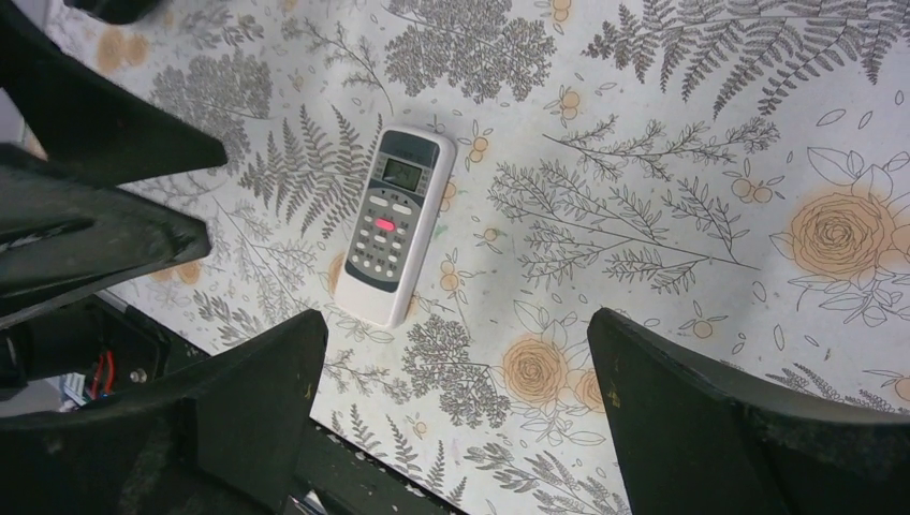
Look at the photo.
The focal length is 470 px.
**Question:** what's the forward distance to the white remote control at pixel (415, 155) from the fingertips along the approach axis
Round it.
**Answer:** 6in

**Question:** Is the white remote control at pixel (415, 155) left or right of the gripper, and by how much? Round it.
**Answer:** left: 1in

